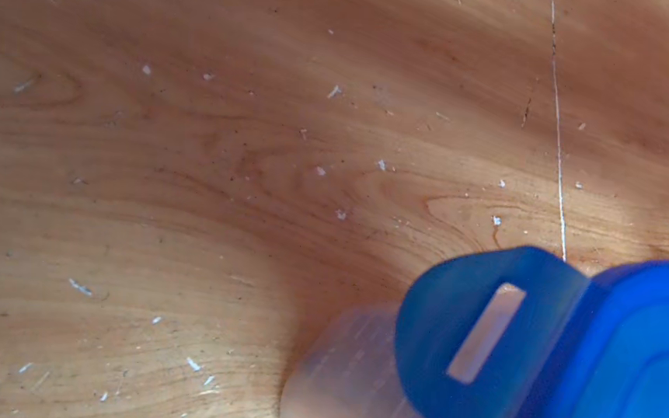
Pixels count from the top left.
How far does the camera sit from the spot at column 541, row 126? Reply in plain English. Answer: From the lens, the spot at column 541, row 126 is about 0.267 metres away.
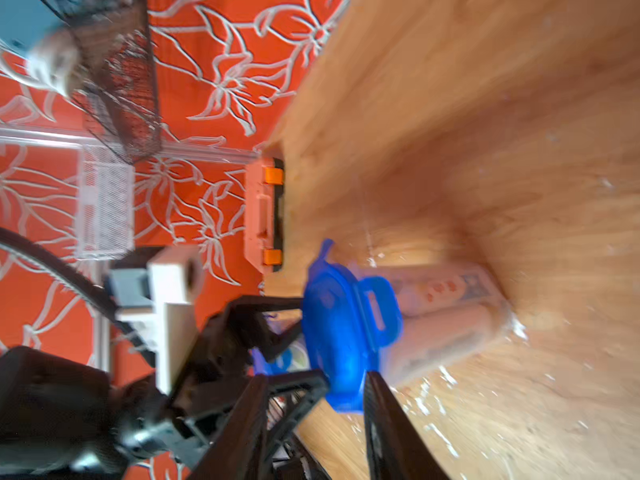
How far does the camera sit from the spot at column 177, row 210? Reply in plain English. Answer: From the lens, the spot at column 177, row 210 is about 0.807 metres away.
